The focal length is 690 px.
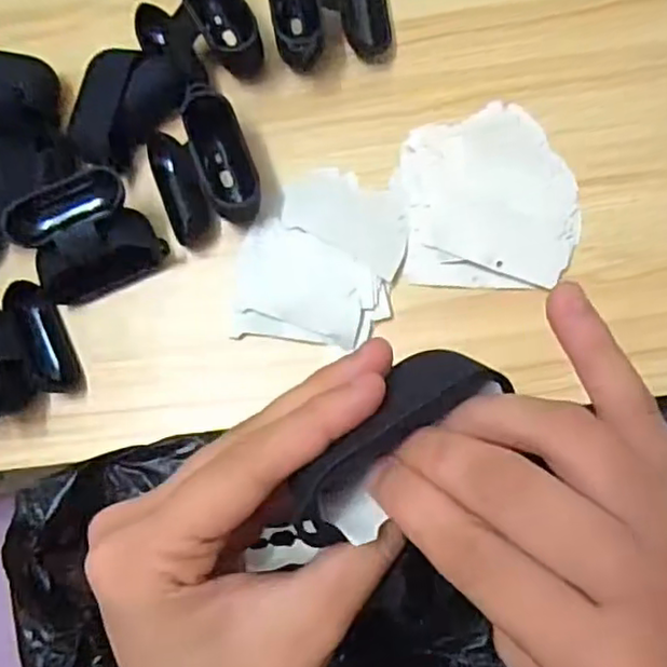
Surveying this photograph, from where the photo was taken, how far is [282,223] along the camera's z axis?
383mm

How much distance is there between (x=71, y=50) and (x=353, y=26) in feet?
0.53

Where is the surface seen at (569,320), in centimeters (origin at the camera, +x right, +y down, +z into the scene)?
(6.0, -0.3, 17.2)

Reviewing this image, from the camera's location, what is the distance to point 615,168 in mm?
380

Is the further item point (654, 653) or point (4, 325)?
point (4, 325)

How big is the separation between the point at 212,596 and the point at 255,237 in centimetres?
24.2

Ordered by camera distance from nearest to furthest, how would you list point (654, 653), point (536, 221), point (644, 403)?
point (654, 653)
point (644, 403)
point (536, 221)

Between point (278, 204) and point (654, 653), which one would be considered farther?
point (278, 204)

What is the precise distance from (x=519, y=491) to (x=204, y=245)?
0.922 ft

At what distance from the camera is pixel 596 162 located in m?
0.38

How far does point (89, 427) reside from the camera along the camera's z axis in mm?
379

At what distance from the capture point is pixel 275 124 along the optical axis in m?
0.40

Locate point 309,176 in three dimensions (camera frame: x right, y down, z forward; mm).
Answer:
(-13, -86, 392)

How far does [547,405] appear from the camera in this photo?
0.17 m

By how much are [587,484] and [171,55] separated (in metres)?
0.35

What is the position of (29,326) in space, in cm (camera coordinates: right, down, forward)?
(-16.2, -0.3, 37.7)

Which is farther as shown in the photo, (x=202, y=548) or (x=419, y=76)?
(x=419, y=76)

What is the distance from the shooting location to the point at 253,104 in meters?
0.40

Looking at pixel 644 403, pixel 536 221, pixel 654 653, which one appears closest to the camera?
pixel 654 653

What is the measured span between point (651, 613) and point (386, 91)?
33.6 cm

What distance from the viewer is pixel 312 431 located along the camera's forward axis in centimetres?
17.6

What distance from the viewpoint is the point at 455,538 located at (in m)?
0.16

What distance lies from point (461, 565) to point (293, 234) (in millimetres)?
250
